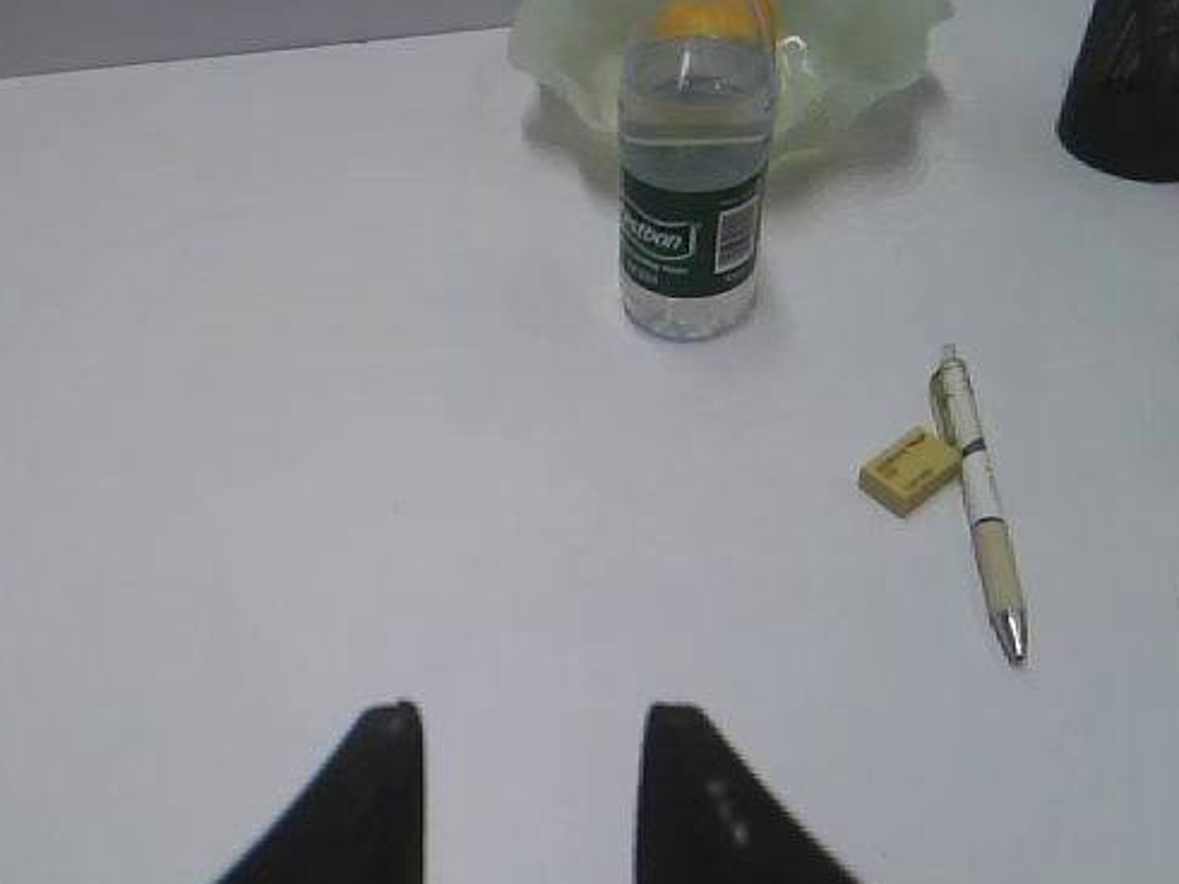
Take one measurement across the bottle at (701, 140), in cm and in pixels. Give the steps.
Real size ~ 5.7 cm
Opposite edges: (618, 140), (771, 140)
Size in pixels = 771 - 618 = 153 px
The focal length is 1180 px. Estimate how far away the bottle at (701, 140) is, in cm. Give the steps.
Distance = focal length * real size / size in pixels = 1180 * 5.7 / 153 = 44.0 cm
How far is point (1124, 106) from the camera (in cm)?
54.0
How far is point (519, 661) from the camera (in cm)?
40.5
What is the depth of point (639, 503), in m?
0.447
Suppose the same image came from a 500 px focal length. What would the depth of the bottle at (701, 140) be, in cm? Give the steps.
Distance = focal length * real size / size in pixels = 500 * 5.7 / 153 = 18.6 cm
